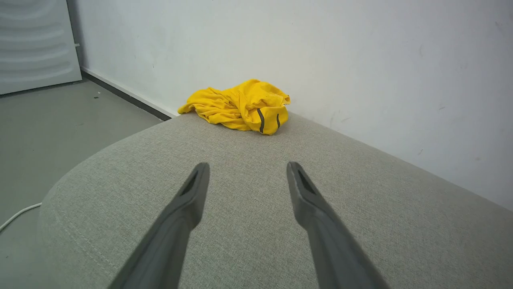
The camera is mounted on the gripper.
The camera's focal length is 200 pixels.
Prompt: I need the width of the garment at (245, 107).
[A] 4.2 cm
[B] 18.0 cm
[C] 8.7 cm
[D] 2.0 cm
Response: C

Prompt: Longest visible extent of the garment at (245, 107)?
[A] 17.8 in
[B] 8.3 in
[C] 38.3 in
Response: B

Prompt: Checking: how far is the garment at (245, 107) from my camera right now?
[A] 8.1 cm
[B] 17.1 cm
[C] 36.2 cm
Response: C

